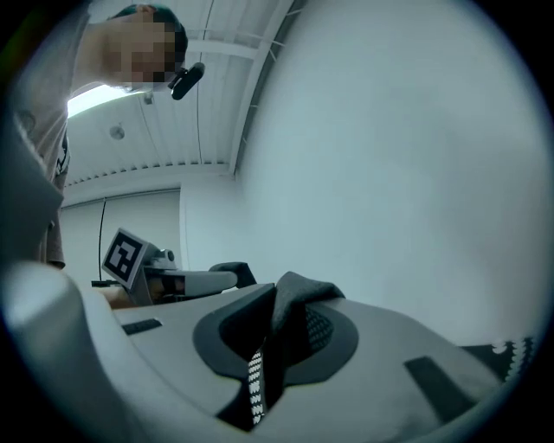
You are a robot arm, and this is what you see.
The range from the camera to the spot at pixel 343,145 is 47 centimetres.
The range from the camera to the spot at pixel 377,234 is 39 centimetres.
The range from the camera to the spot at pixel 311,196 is 69 centimetres.
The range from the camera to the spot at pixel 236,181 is 235 centimetres.
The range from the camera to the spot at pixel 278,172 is 100 centimetres.
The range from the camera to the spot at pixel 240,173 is 219 centimetres.
